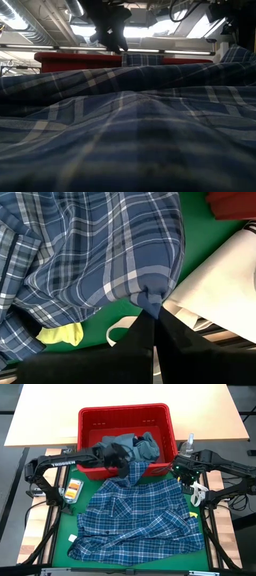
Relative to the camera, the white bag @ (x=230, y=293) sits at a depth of 28.9 centimeters.
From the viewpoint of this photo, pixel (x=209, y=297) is 28.2 centimeters away.
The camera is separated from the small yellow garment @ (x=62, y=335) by 31.1 centimeters.
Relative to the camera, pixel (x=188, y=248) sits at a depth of 29.1 centimeters.
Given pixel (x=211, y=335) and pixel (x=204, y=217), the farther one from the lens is pixel (x=211, y=335).
